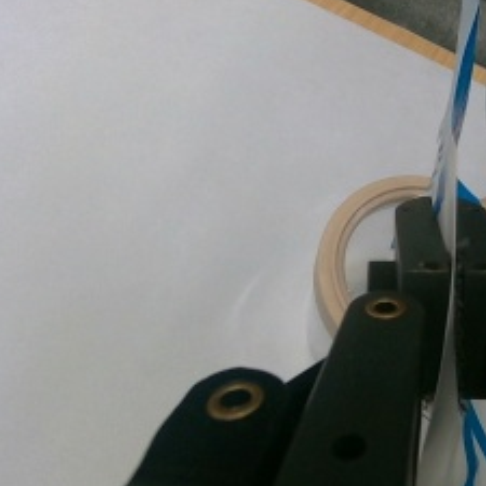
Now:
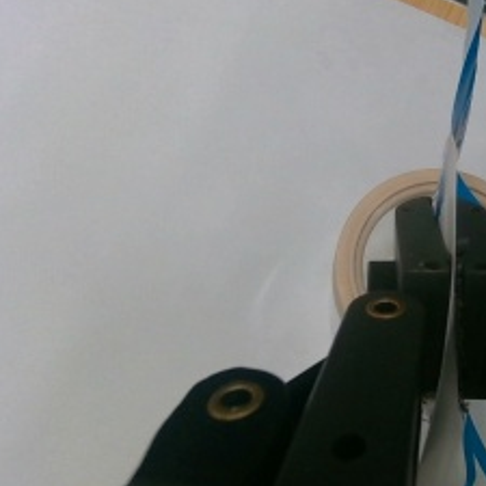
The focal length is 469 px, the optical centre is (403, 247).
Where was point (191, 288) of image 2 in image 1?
[169, 293]
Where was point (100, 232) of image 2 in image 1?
[81, 233]
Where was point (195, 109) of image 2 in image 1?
[188, 122]
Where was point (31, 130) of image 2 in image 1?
[21, 132]
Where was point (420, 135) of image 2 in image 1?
[404, 160]
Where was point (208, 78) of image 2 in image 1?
[203, 96]
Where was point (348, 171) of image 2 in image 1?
[333, 190]
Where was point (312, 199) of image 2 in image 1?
[296, 214]
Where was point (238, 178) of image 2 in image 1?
[225, 189]
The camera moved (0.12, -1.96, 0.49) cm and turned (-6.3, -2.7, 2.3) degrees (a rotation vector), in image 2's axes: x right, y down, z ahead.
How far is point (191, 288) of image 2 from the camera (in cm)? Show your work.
In image 1: (169, 293)
Lens distortion: small
Without the rotation = (169, 293) rotated by (6.3, 2.7, -2.3) degrees = (198, 250)
Disparity in y = 250 - 288 = -38 px
Pixels from centre = 250 - 247 = 3 px
Depth = (focal length * move down - pixels from centre * move ahead) / disparity = (469 * (-1.96) - 3 * 0.49) / (-38) = (-919.24 - 1.47) / (-38) = -920.71 / (-38) = 24.2 cm
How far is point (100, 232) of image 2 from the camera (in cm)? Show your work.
In image 1: (81, 233)
Lens distortion: small
Without the rotation = (81, 233) rotated by (6.3, 2.7, -2.3) degrees = (109, 195)
Disparity in y = 195 - 232 = -37 px
Pixels from centre = 195 - 247 = -52 px
Depth = (focal length * move down - pixels from centre * move ahead) / disparity = (469 * (-1.96) - (-52) * 0.49) / (-37) = (-919.24 - (-25.48)) / (-37) = -893.76 / (-37) = 24.2 cm
